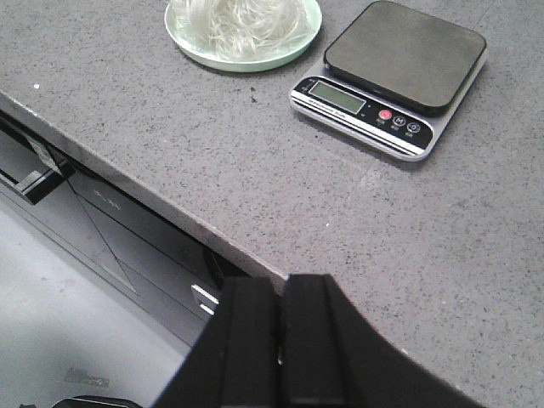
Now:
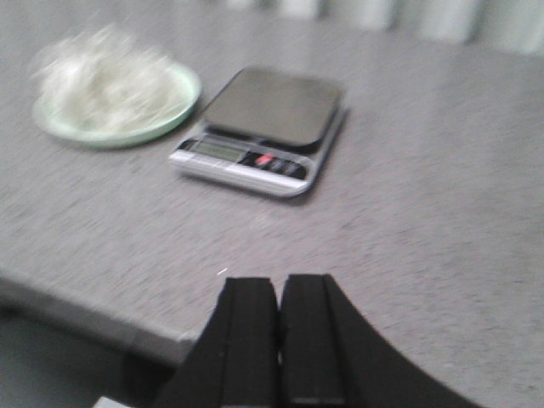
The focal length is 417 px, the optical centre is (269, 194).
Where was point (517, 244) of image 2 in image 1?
out of view
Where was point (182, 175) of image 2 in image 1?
[298, 113]
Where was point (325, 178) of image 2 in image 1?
[446, 144]
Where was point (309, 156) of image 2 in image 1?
[433, 119]
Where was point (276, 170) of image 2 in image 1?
[395, 130]
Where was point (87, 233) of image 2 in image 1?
[207, 158]
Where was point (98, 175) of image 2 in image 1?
[219, 99]
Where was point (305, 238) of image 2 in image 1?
[415, 207]
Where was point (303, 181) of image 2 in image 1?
[426, 147]
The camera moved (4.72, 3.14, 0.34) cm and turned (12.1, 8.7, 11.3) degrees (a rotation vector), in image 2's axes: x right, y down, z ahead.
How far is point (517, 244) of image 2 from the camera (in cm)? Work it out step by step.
In image 1: out of view, so can't triangulate
Depth by eye ≈ 37.7 cm
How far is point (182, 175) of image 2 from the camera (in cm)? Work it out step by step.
In image 1: (298, 113)
Lens distortion: small
With the camera's turn undone = (298, 113) rotated by (-12.1, -8.7, -11.3) degrees = (227, 204)
Shift in x = 227 − 182 = 45 px
Pixels from centre = 227 − 269 = -42 px
Depth = (focal length × move right − pixels from centre × move ahead) / shift = (417 × 4.72 − (-42) × 0.34) / 45 = (1968.24 − (-14.28)) / 45 = 1982.52 / 45 = 44.1 cm
